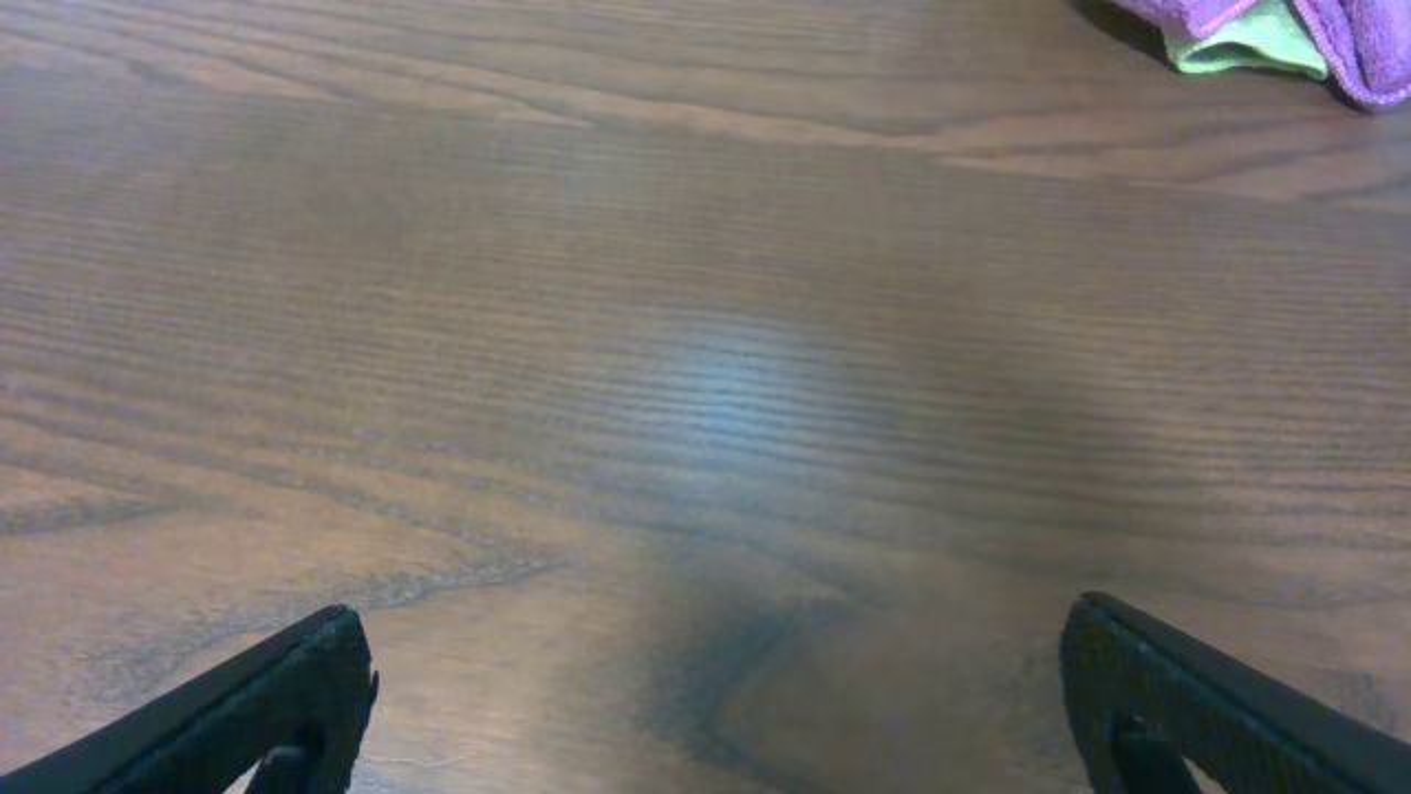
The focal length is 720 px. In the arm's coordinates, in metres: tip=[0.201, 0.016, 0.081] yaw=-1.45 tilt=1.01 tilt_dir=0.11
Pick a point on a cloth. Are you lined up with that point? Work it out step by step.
Cloth: at (1262, 40)
Spot straight below the gripper: (692, 747)
Gap right in the picture ≈ 0.237 m
Gap up in the picture ≈ 0.268 m
Picture right, in the arm's axes = (cos(yaw), sin(yaw)) = (cos(-1.45), sin(-1.45)) = (0.121, -0.993)
Picture up, in the arm's axes = (-sin(yaw), cos(yaw)) = (0.993, 0.121)
Move = gap right · picture right + gap up · picture up = 0.237 · (0.121, -0.993) + 0.268 · (0.993, 0.121) = (0.295, -0.203) m
New position = tip + move = (0.201, 0.016) + (0.295, -0.203) = (0.496, -0.187) m
Length of the move = √(0.295² + (-0.203)²) = 0.358 m
Lined up (within 0.02 m)? 0.358 ≥ 0.02, so no
